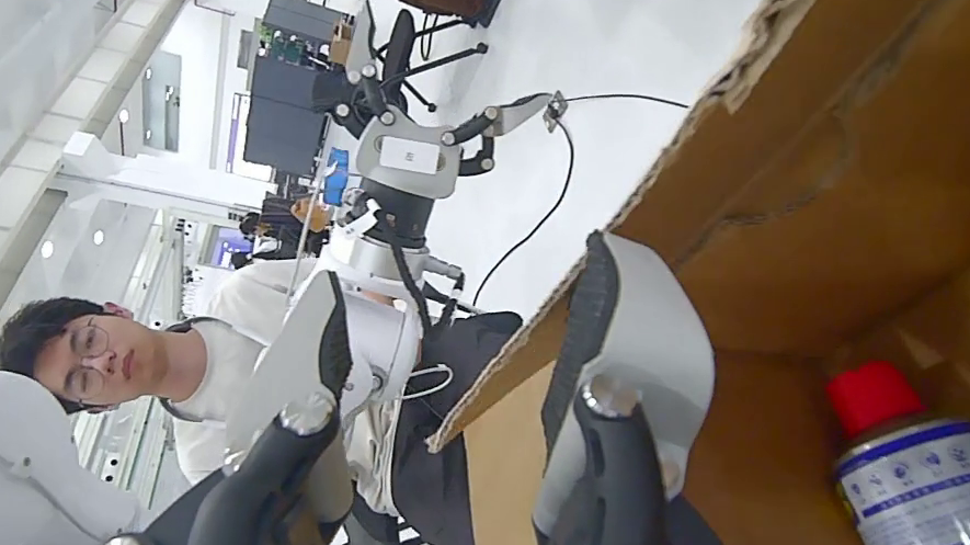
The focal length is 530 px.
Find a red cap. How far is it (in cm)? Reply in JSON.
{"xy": [873, 395], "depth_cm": 22.5}
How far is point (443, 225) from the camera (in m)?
2.790
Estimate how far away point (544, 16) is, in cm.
209.4
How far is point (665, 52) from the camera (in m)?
1.377
